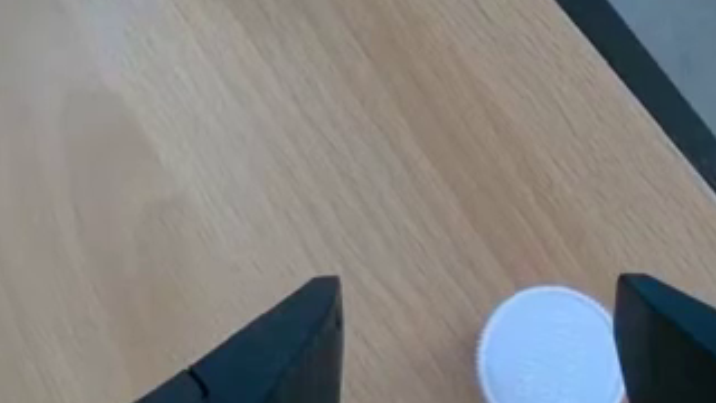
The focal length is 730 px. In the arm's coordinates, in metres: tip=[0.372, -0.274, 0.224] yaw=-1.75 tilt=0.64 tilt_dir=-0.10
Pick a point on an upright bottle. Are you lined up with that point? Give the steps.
Upright bottle: pixel (551, 366)
Spot straight below the gripper: (489, 316)
Offset right in the picture ≈ 0.011 m
Offset up in the picture ≈ -0.008 m
Picture right, in the arm's axes = (cos(yaw), sin(yaw)) = (cos(-1.75), sin(-1.75)) = (-0.178, -0.984)
Picture up, in the arm's axes = (-sin(yaw), cos(yaw)) = (0.984, -0.178)
Move = offset right · picture right + offset up · picture up = 0.011 · (-0.178, -0.984) + (-0.008) · (0.984, -0.178) = (-0.010, -0.009) m
New position = tip + move = (0.372, -0.274) + (-0.010, -0.009) = (0.362, -0.283) m
Distance to move = √((-0.010)² + (-0.009)²) = 0.013 m
Lined up (within 0.02 m)? 0.013 < 0.02, so yes
